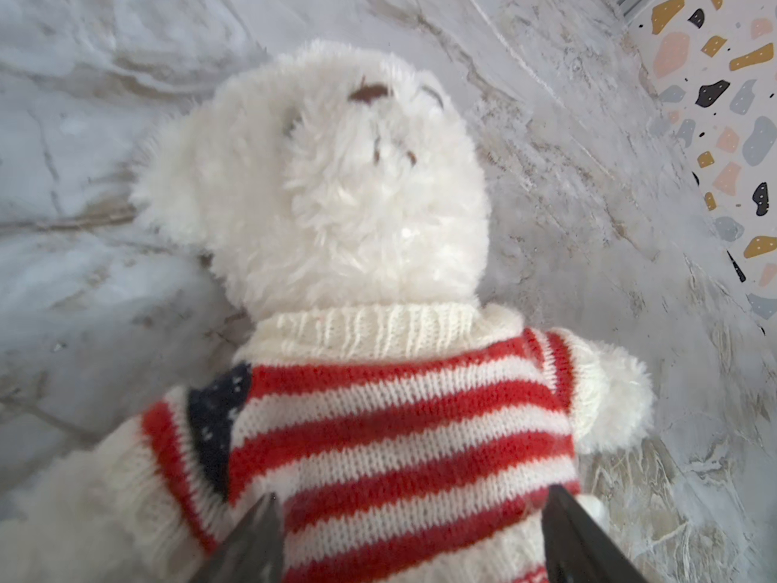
the striped sweater at (401, 423) alignment move from the gripper axis - 2 mm to the left and 4 mm up
axial distance tip to the striped sweater at (401, 423) - 24 mm
